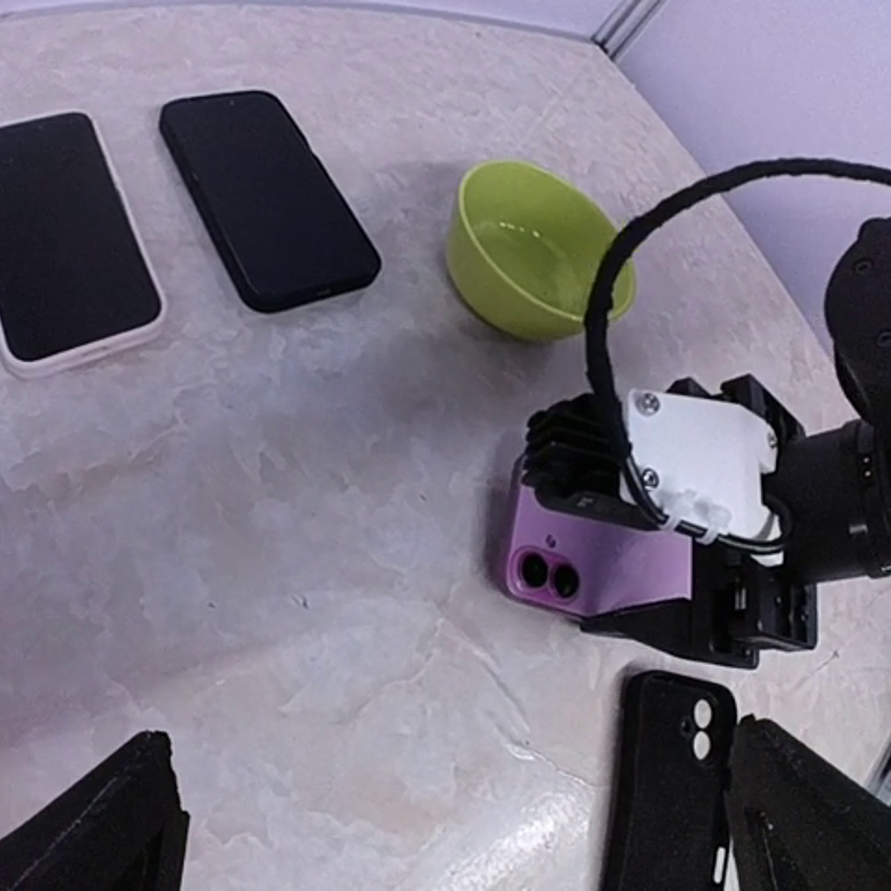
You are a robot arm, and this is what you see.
Operator: In the wrist view, how should the gripper be shifted to sit in line with the green bowl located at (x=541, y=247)? Report lengths in cm. Answer in JSON. Use signs: + is right and up.
Robot: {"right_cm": 5.8, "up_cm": 2.7}
Operator: What depth would a depth sensor at the camera report for the green bowl? Report lengths in cm. Answer in JSON.
Robot: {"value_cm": 38.1}
